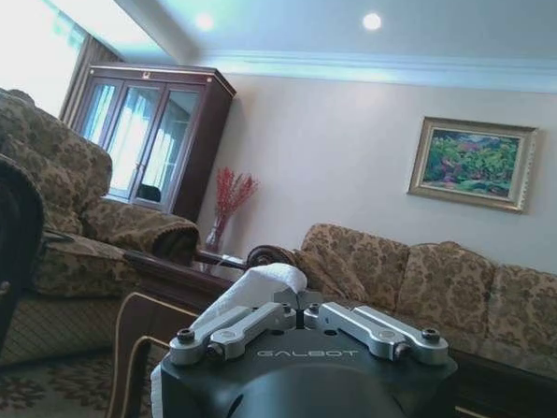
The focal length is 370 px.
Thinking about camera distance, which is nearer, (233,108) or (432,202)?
(432,202)

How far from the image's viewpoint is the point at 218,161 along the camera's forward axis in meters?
3.51

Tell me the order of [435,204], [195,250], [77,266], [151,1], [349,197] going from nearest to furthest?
[77,266] → [195,250] → [435,204] → [349,197] → [151,1]

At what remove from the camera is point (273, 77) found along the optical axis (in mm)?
3522

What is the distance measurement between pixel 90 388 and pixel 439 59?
320.2cm

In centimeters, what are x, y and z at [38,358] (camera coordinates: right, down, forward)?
(-82.6, 51.6, 123.9)

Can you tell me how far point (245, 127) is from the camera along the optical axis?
349.3 cm

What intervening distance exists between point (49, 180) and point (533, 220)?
9.672 ft

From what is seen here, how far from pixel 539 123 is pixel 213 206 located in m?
2.69

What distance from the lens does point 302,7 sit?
2.84m

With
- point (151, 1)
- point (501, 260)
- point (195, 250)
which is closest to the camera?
point (195, 250)

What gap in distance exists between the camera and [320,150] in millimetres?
3187

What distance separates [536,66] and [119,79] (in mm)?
3619

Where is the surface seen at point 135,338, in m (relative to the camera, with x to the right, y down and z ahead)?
(-0.366, 0.334, 0.929)

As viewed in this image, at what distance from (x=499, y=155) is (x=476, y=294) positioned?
3.554 feet

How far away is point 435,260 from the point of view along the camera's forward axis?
242.9 centimetres

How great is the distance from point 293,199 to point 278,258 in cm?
114.9

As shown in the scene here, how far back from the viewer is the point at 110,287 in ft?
4.55

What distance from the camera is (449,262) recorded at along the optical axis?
2.40m

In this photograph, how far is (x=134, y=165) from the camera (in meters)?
3.36

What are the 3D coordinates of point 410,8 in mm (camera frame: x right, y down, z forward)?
(930, -1410, 2579)

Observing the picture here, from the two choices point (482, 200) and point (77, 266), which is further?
point (482, 200)

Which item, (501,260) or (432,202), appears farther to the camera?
(432,202)
